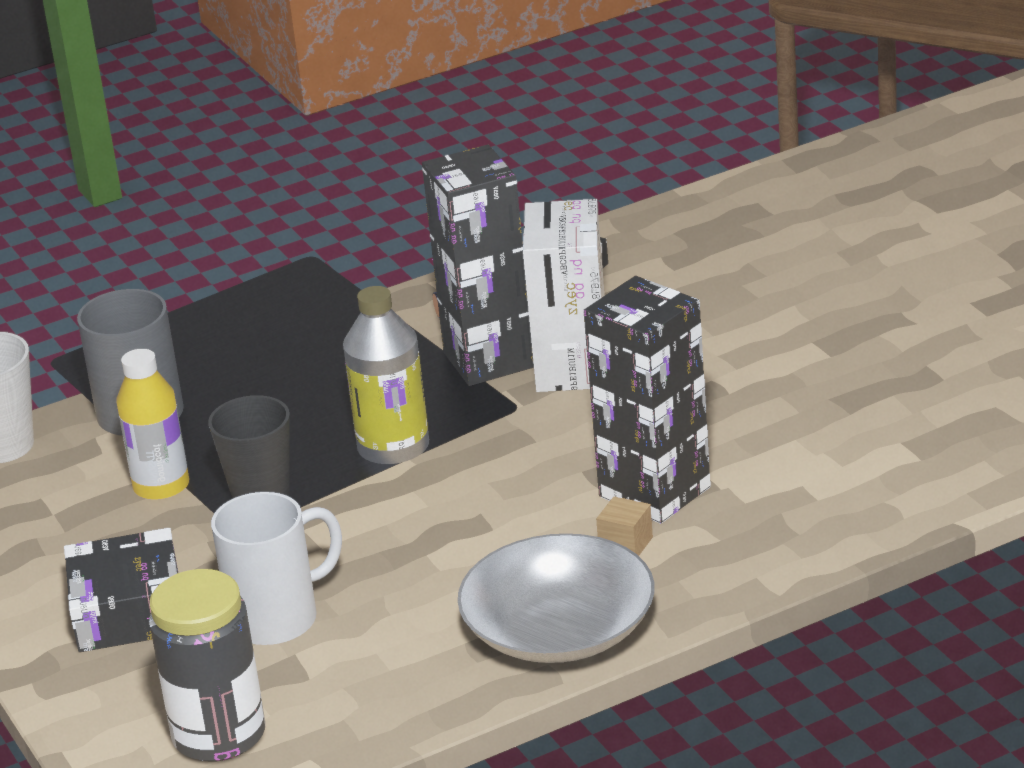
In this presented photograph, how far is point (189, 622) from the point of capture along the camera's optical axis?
89.96 inches

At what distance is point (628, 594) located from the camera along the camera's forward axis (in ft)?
8.127

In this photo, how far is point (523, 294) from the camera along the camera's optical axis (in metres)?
2.770

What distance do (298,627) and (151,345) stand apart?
0.378 metres

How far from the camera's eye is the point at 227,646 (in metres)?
2.304

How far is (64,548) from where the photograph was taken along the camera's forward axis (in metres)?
2.550

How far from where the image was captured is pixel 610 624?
2.464 m

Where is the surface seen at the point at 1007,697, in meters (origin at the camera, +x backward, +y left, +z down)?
(-3.573, -0.603, 0.381)

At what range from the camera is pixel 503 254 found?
8.989 ft

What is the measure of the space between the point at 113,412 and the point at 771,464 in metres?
0.622

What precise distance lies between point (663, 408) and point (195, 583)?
1.489 ft

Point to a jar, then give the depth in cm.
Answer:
(206, 665), 230.4 cm

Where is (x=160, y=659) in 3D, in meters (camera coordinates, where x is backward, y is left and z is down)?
(-2.320, 0.278, 0.218)

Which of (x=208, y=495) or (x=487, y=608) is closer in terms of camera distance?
(x=487, y=608)

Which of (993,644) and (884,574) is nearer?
(884,574)

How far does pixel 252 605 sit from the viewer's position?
8.090 ft

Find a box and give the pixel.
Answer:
(648, 396)

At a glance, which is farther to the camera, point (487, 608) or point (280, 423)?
point (280, 423)

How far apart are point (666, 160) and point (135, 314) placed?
209.8 centimetres
